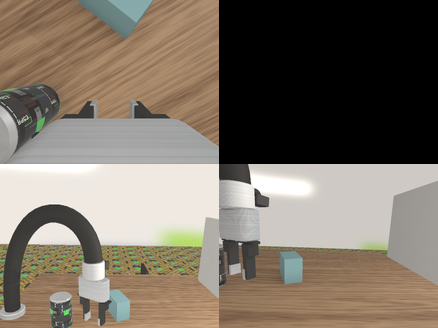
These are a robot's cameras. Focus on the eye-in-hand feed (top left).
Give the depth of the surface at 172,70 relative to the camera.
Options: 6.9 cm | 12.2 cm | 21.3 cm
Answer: 21.3 cm
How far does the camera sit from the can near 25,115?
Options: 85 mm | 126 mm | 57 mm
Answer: 126 mm
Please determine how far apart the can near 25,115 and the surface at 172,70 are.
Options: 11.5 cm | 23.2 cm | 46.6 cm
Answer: 23.2 cm
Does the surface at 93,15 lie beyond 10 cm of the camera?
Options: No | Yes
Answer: Yes
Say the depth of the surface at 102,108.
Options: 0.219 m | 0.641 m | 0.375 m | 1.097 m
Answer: 0.219 m
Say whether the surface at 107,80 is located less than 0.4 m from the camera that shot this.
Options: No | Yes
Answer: Yes
